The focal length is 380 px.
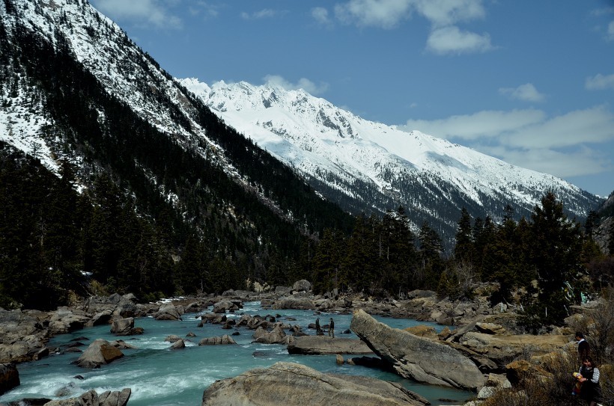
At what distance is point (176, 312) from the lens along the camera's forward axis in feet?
174

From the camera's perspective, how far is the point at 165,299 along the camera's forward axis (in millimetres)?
78875

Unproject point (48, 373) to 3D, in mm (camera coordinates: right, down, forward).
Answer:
(-15800, 10427, 23203)

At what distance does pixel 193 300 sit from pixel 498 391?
244ft

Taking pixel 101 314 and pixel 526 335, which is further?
pixel 101 314

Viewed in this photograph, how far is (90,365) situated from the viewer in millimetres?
25188

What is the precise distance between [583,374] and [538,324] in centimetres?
2484

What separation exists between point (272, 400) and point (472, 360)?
15.3m

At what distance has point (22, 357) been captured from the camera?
26.3m

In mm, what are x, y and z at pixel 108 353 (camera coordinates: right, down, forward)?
(-13981, 10585, 26719)

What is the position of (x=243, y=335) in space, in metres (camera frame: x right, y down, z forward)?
(-6.53, 13.68, 39.22)

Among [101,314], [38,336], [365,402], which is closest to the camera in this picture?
[365,402]

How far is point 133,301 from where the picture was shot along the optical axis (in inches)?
2564

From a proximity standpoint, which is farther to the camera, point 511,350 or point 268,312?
point 268,312

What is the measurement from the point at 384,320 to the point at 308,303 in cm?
2207

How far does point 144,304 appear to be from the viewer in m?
65.1

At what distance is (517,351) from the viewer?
2262cm

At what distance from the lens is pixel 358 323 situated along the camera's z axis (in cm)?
2611

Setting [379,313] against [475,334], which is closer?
[475,334]

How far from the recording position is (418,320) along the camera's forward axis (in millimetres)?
52656

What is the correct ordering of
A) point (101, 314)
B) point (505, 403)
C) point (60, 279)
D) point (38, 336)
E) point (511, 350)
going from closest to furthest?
point (505, 403)
point (511, 350)
point (38, 336)
point (101, 314)
point (60, 279)

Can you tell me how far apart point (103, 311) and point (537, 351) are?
149ft

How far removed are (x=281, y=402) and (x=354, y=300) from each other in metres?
67.0
